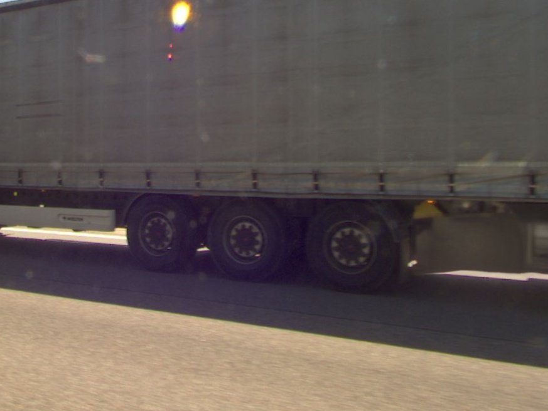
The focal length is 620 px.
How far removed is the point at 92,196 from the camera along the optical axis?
927cm

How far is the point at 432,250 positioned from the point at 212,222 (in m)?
3.03

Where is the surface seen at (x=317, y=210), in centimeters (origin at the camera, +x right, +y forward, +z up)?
(51, 791, -5)

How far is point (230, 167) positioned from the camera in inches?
306

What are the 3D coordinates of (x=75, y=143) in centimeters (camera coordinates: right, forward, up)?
(-289, 866, 86)

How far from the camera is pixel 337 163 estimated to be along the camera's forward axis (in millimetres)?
7314

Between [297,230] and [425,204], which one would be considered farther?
[297,230]

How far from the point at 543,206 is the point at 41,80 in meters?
6.73

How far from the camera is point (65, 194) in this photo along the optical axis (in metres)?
9.50

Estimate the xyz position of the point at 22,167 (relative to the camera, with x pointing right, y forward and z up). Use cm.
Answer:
(-389, 906, 56)

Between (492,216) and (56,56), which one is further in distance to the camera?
(56,56)

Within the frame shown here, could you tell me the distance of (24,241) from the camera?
1108 centimetres

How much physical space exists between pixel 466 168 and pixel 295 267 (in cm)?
308

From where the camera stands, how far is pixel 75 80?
28.3 ft

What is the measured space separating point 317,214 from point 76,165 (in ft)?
11.5

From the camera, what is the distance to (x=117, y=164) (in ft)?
27.6

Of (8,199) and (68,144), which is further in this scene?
(8,199)

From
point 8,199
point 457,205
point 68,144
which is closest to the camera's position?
point 457,205

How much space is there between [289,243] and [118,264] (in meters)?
2.80

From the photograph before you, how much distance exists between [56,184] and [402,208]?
485 centimetres

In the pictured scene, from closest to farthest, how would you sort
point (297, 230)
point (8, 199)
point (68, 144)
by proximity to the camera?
point (297, 230) < point (68, 144) < point (8, 199)

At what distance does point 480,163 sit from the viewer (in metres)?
6.81

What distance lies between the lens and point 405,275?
875 cm
